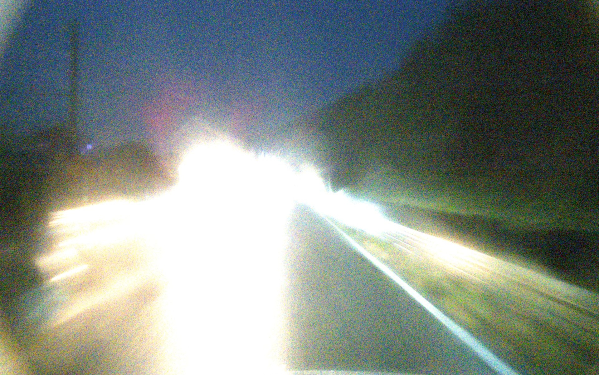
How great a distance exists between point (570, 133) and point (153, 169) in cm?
1910

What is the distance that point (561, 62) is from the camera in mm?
18140

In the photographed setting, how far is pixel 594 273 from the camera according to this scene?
687 centimetres

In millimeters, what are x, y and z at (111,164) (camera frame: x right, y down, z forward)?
(-7700, -758, 20107)

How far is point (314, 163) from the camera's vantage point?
78731mm

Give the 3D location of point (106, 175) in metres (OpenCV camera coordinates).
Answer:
(-7.70, -0.35, 19.65)

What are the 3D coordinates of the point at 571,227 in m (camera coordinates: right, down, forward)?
(4.65, 0.71, 8.77)

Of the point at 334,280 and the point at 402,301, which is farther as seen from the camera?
the point at 334,280

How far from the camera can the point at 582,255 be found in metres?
7.41

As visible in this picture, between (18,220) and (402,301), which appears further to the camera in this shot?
(402,301)

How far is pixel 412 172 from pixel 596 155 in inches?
665

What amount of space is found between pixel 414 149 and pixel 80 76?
18.6 metres

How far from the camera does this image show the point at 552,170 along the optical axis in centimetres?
1307

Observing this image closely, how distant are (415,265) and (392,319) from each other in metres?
3.11

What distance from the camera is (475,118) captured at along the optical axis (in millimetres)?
20342

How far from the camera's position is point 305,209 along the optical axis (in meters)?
78.7

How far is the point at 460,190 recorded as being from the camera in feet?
56.7

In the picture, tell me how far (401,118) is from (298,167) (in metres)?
42.7

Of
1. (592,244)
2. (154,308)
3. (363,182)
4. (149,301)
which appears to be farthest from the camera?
(363,182)

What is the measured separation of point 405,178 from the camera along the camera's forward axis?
30.6 metres

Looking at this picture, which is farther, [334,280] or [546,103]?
[546,103]

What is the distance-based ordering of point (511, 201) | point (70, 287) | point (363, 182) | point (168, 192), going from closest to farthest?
point (70, 287) → point (511, 201) → point (168, 192) → point (363, 182)

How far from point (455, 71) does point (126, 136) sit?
63.2 feet
